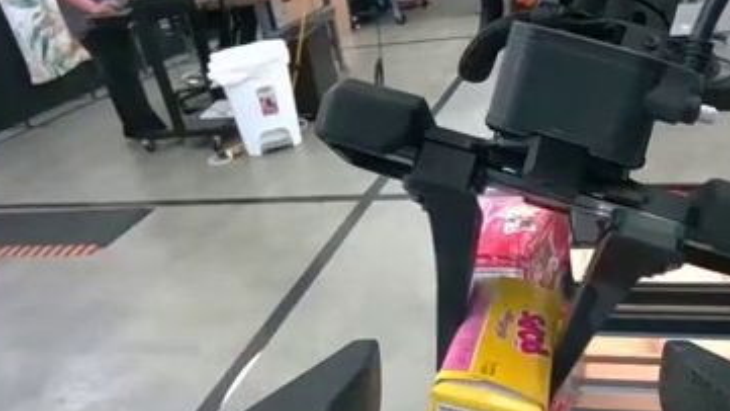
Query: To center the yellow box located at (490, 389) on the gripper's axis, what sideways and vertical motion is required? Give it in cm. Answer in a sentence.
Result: The alignment correction needed for the yellow box located at (490, 389) in the gripper frame is 0.1 cm to the left and 6.7 cm down.
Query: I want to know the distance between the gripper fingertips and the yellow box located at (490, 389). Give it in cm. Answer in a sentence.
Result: The yellow box located at (490, 389) lies roughly 12.1 cm from the fingertips.
